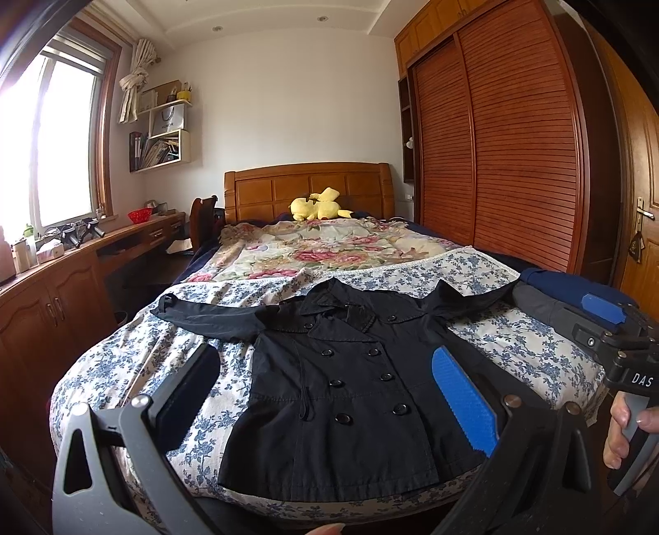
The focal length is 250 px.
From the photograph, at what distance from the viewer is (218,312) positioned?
2.211 ft

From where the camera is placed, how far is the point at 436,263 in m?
1.006

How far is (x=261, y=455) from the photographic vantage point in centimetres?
26.5

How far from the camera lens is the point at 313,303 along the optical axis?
2.375 ft

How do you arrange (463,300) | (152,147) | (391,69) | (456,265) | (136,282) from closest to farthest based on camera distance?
1. (463,300)
2. (456,265)
3. (136,282)
4. (152,147)
5. (391,69)

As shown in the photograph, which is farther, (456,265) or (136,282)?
(136,282)

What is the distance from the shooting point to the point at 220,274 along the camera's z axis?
1.068 meters

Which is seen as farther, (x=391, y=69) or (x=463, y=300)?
(x=391, y=69)

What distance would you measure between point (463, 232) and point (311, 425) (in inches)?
55.95

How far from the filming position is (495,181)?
99.4 cm

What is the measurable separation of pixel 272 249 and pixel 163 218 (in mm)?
1066

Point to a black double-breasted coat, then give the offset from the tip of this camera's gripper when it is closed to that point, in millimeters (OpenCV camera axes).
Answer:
(341, 387), offset (26, 164, 279)

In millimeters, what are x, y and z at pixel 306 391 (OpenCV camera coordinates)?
(-35, 202, 398)

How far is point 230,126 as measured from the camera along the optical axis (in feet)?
6.064

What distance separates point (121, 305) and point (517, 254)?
217.7cm

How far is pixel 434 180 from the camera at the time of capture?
5.321 feet

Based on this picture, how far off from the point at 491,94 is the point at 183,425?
148.8cm

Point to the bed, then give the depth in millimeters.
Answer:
[123, 370], 414 millimeters

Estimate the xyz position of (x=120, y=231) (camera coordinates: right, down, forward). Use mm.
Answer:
(-1318, -270, 1198)
